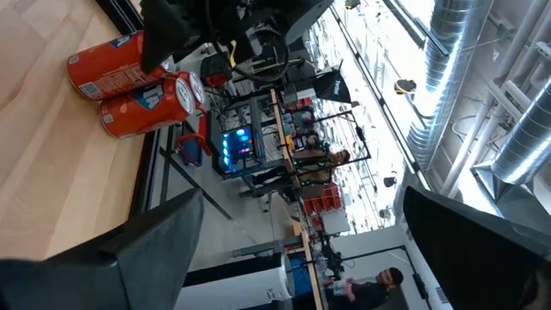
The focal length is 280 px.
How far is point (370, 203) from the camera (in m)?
4.467
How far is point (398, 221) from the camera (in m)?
4.296
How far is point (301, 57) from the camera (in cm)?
356.9
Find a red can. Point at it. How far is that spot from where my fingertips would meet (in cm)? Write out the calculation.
Where the fingertips would meet: pixel (299, 201), depth ≈ 10.9 cm
Red can: pixel (106, 73), depth ≈ 35.9 cm
Forward = object depth − fingertip depth = 35.9 − 10.9 = 25.0 cm
Right of the fingertips ≈ -22.5 cm
Down from the fingertips ≈ -12.2 cm
Distance = √(forward² + right² + down²) = √(25.0² + (-22.5)² + (-12.2)²) = 35.8 cm
